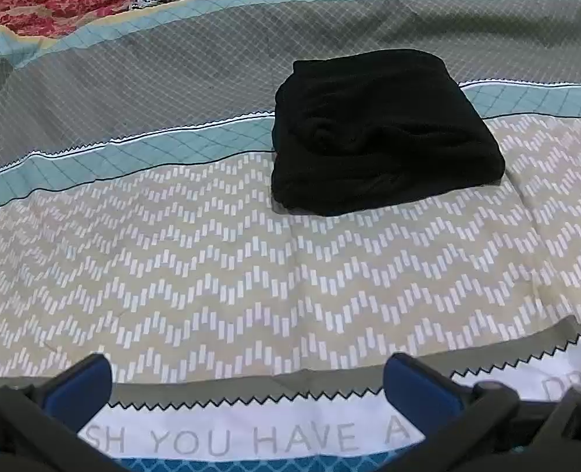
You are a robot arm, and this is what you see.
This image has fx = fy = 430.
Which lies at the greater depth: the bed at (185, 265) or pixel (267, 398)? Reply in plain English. Of the bed at (185, 265) and pixel (267, 398), the one sitting further away is the bed at (185, 265).
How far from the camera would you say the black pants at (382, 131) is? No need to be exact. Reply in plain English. The black pants at (382, 131) has a depth from the camera of 37 centimeters.
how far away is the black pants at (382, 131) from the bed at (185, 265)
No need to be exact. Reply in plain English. Measured point to point, the bed at (185, 265) and the black pants at (382, 131) are 21 centimeters apart.
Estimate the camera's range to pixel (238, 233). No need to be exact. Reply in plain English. The distance between the lens and pixel (238, 233) is 39 centimeters.
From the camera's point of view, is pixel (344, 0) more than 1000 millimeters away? No.
